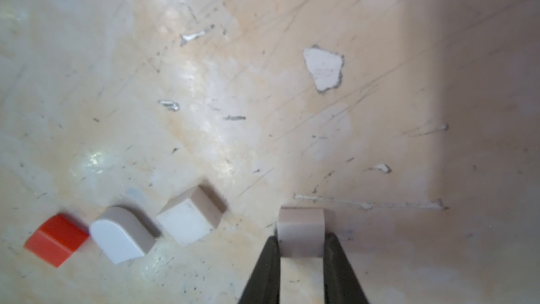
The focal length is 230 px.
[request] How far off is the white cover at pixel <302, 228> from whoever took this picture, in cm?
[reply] About 8.7cm.
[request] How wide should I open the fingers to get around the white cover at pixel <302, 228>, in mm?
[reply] About 18mm.
